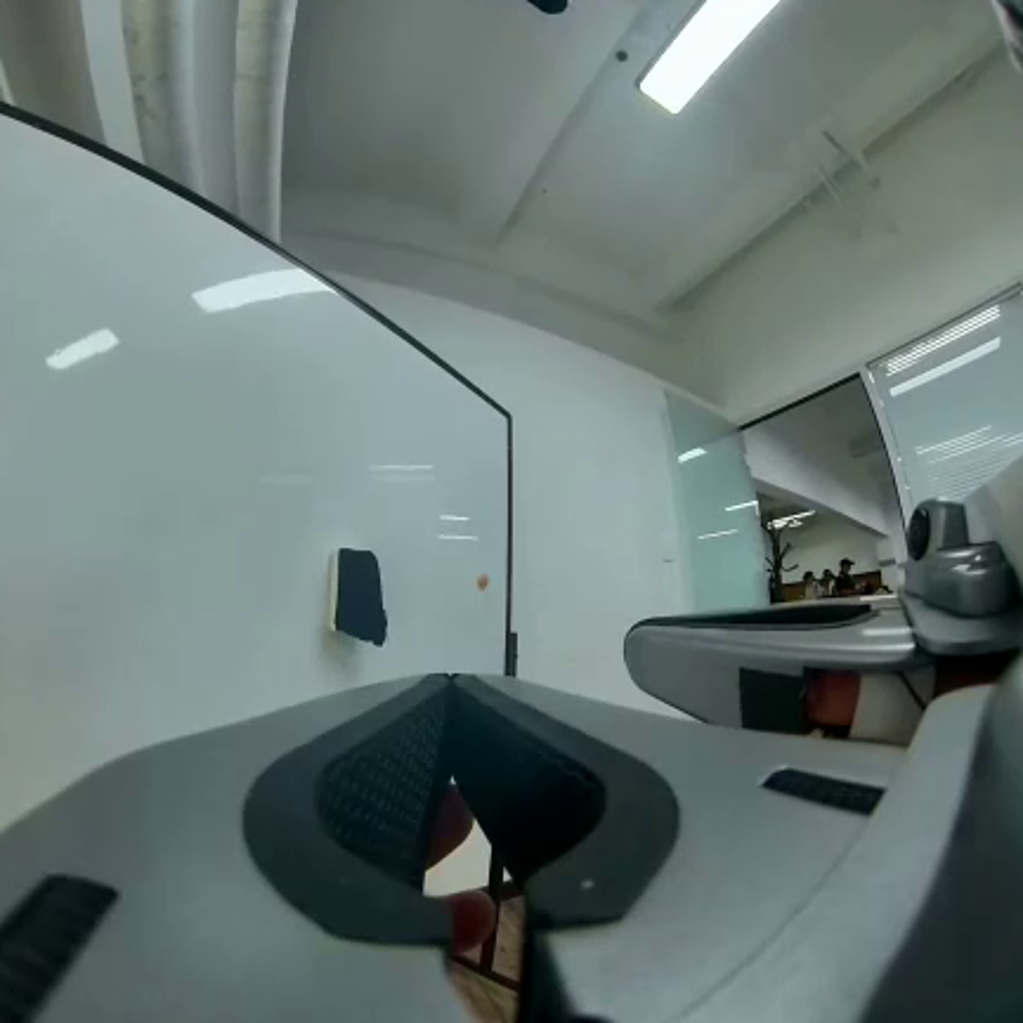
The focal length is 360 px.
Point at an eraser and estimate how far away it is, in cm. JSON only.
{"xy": [360, 596], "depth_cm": 47.1}
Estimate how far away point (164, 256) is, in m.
0.316
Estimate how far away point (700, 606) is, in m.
1.771
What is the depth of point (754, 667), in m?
0.076
